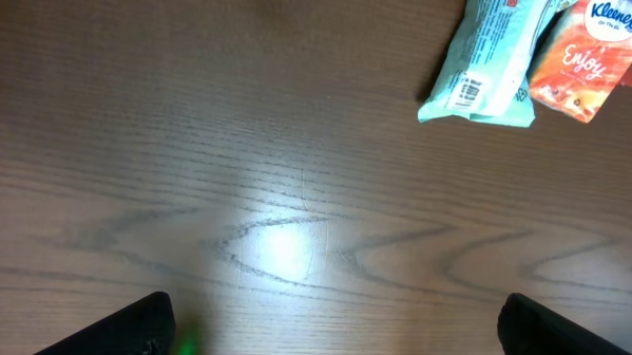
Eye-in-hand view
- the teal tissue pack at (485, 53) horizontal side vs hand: right
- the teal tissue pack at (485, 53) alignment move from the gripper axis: right: 3.8 inches; up: 2.2 inches
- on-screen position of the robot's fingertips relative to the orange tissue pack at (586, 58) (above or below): below
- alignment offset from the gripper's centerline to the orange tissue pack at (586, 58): right: 6.7 inches; up: 2.0 inches
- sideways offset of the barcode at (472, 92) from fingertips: right: 3.6 inches
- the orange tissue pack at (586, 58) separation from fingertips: 9.7 inches
